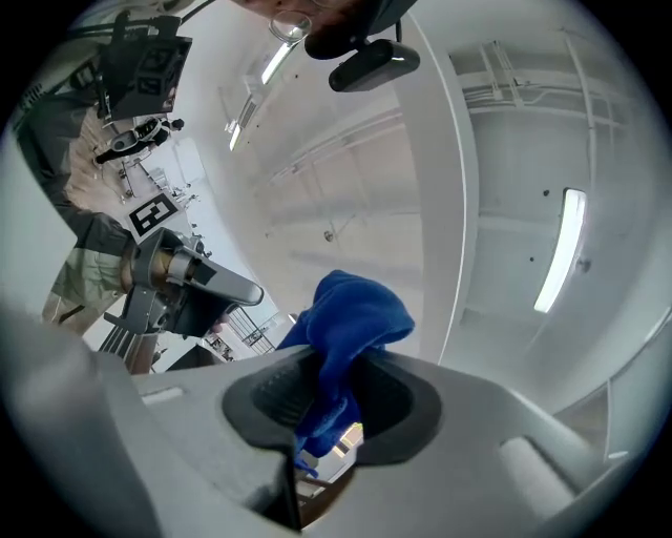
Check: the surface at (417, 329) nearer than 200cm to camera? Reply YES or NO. NO.
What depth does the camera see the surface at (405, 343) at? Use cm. 355.4cm.
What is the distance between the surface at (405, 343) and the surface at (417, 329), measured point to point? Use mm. 687mm.
